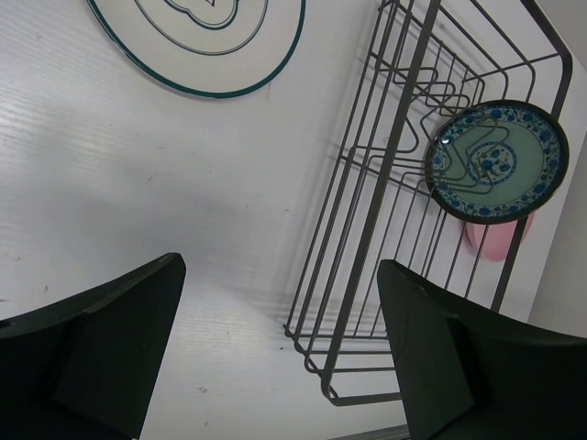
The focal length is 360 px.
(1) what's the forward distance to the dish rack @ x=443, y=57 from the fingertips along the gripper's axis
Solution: The remaining forward travel before the fingers are even with the dish rack @ x=443, y=57 is 14.5 inches.
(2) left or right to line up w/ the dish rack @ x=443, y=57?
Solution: The side of the gripper that the dish rack @ x=443, y=57 is on is the right.
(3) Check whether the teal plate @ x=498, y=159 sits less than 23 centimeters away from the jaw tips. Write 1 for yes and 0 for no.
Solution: 0
